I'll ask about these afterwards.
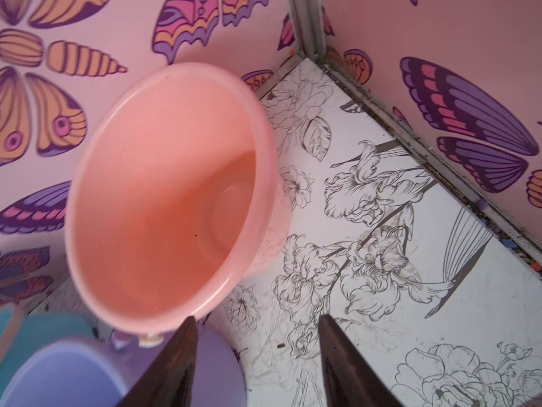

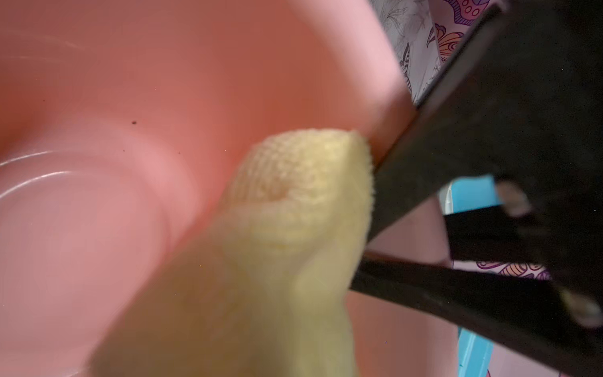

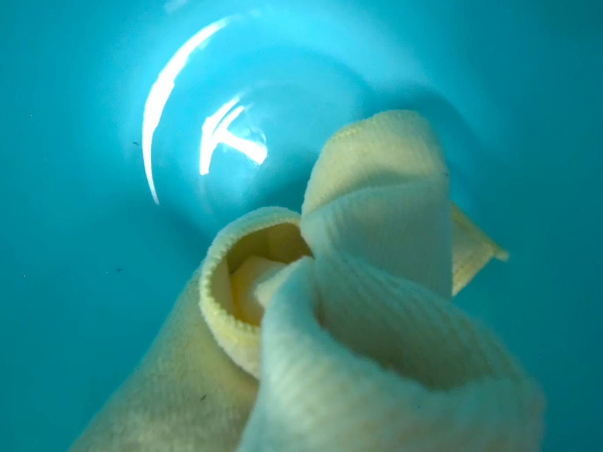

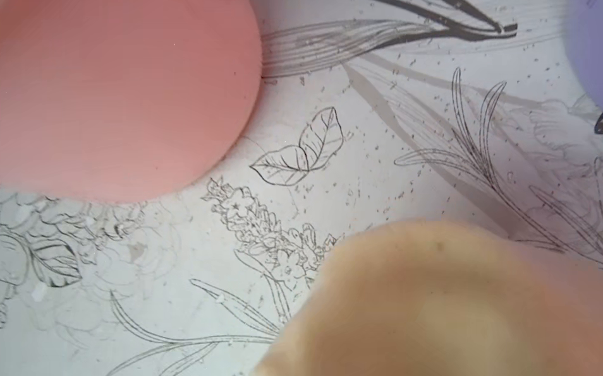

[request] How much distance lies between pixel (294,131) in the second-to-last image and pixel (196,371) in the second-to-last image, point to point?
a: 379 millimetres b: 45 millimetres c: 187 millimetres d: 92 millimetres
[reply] d: 92 millimetres
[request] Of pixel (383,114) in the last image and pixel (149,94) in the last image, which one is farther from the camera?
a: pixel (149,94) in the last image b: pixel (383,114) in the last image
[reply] b: pixel (383,114) in the last image
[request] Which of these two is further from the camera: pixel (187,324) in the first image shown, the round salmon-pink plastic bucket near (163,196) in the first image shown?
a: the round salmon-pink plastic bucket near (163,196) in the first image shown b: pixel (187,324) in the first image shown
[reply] a: the round salmon-pink plastic bucket near (163,196) in the first image shown
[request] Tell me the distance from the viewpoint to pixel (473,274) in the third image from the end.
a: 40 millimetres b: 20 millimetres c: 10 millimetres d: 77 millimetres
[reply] d: 77 millimetres
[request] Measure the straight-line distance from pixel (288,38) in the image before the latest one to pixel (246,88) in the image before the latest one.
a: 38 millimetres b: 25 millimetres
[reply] b: 25 millimetres
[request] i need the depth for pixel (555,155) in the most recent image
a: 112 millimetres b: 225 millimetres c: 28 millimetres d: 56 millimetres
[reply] b: 225 millimetres
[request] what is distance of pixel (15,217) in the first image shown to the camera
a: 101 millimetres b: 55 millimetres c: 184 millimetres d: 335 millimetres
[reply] d: 335 millimetres
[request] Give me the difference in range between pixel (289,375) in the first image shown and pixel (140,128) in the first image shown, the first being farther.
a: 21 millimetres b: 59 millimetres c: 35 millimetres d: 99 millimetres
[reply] b: 59 millimetres
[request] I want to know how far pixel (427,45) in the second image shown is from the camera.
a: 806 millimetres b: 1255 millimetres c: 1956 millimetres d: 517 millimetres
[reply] d: 517 millimetres
